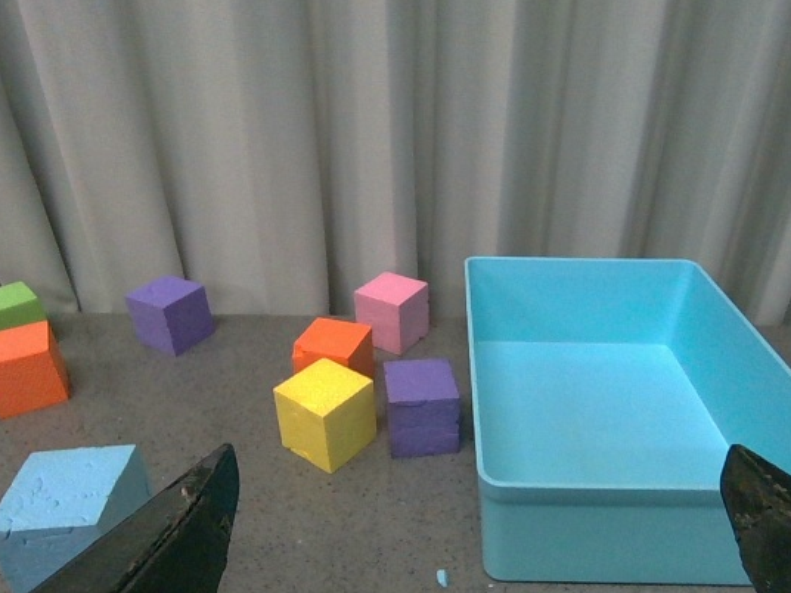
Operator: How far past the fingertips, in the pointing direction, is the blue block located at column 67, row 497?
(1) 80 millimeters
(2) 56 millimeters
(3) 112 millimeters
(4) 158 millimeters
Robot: (4)
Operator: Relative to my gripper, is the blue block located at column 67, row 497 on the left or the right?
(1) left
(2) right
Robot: (1)
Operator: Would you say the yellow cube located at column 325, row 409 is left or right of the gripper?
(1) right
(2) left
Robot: (2)
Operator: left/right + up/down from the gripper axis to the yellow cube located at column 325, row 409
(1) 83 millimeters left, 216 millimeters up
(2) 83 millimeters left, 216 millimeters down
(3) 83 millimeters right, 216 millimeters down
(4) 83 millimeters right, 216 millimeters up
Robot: (2)
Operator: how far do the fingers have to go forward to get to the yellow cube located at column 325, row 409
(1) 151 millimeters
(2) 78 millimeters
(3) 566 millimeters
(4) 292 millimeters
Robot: (4)
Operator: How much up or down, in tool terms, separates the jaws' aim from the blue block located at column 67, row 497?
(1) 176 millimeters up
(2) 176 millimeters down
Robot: (2)
